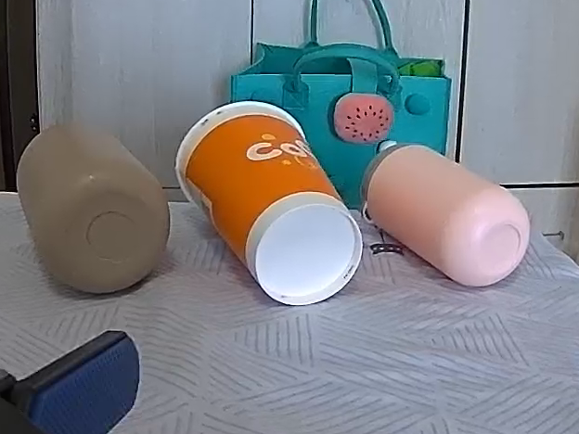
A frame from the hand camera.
Operator: In this photo, which edge of the tan cup near (93, 209) faces toward the pink cup near (448, 213): right or left?
Robot: right
Operator: If something is placed just right of the tan cup near (93, 209) in the picture, is it on the side of the tan cup near (93, 209) that faces the pink cup near (448, 213)?
Robot: yes
